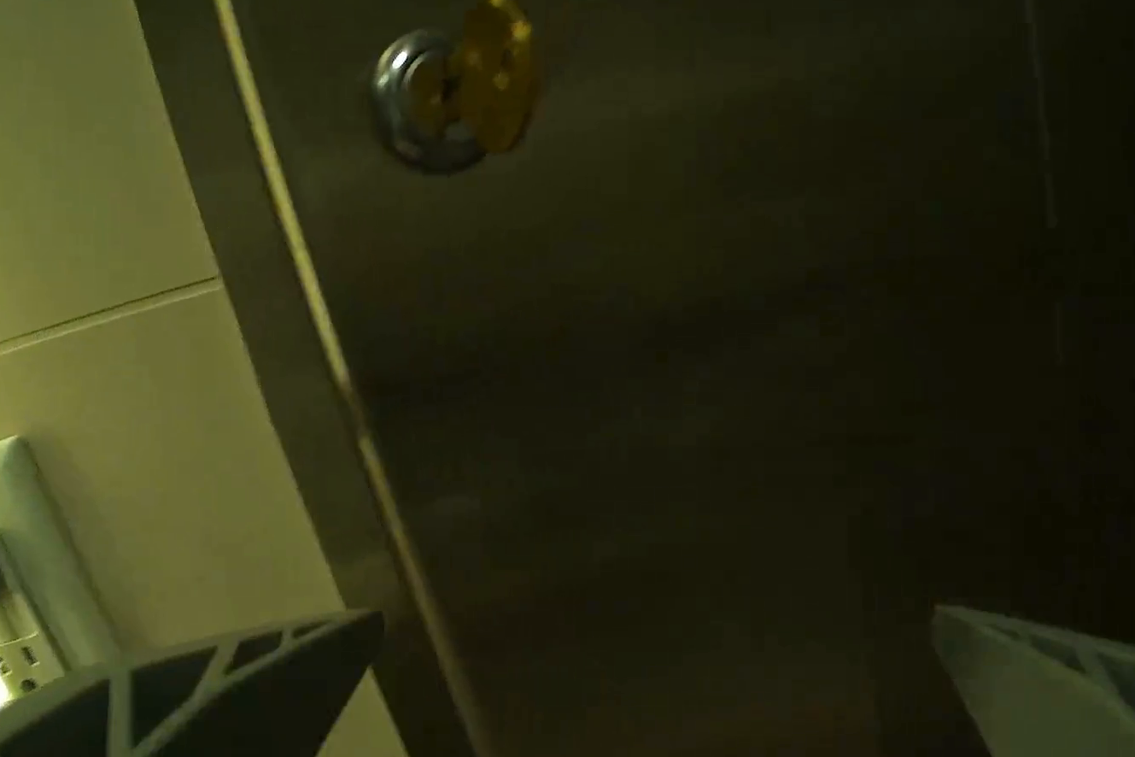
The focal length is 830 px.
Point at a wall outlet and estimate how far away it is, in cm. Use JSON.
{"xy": [43, 624], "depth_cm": 27.5}
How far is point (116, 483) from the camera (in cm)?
28.7
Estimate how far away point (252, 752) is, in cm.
8.4
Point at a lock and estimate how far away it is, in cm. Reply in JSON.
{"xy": [453, 101], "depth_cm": 27.6}
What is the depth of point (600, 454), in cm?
32.2
